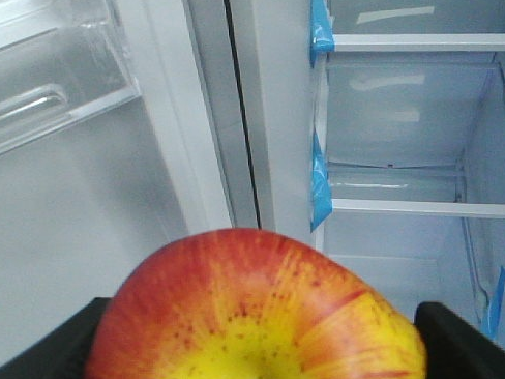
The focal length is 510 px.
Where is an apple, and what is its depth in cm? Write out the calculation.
Pixel: (244, 355)
Opposite edges: (91, 351), (424, 351)
Apparent size = 424 − 91 = 333 px
True size ≈ 6.2 cm
Depth = focal length × true size / apparent size = 510 × 6.2 / 333 = 9.5 cm
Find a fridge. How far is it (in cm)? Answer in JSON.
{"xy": [421, 126], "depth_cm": 102.7}
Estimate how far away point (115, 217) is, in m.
0.357
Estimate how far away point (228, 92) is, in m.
0.318
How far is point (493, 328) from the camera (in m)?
0.848
